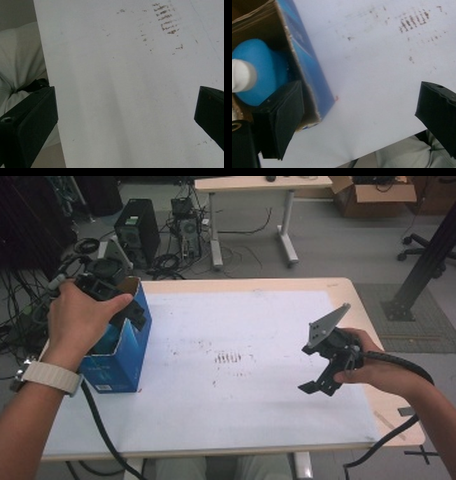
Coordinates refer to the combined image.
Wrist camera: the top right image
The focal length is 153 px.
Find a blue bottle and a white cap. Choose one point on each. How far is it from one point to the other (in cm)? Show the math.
Blue bottle: at (263, 72), depth ≈ 16.9 cm
White cap: at (235, 74), depth ≈ 14.0 cm
Gap across the image ≈ 1.2 cm
Depth gap = 16.9 − 14.0 = 2.9 cm
Total distance = √(gap across the image² + depth gap²) = √(1.2² + 2.9²) = 3.1 cm
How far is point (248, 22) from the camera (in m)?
0.187
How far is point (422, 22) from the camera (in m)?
0.337
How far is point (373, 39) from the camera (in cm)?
33.8
